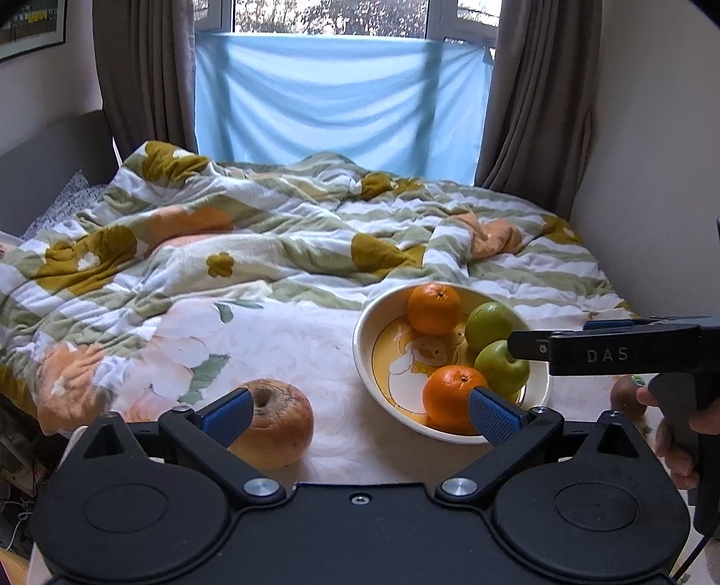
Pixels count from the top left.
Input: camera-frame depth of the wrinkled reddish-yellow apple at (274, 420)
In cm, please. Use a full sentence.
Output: Relative to the camera, the wrinkled reddish-yellow apple at (274, 420) sits at a depth of 21.1 cm.
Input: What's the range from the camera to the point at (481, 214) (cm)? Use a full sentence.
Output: The distance from the camera to the point at (481, 214) is 104.9 cm.
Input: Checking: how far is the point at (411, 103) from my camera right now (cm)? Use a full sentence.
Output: Along the camera's viewing axis, the point at (411, 103) is 123.1 cm out.
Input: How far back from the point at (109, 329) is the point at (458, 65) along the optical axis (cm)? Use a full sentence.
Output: From the viewpoint, the point at (458, 65) is farther than the point at (109, 329) by approximately 51.7 cm.
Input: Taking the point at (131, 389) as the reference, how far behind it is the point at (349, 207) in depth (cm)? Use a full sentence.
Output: With the point at (131, 389) set to zero depth, the point at (349, 207) sits at 73.7 cm.
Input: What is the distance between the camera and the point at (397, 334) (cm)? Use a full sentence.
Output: The photo places the point at (397, 334) at a depth of 35.1 cm.
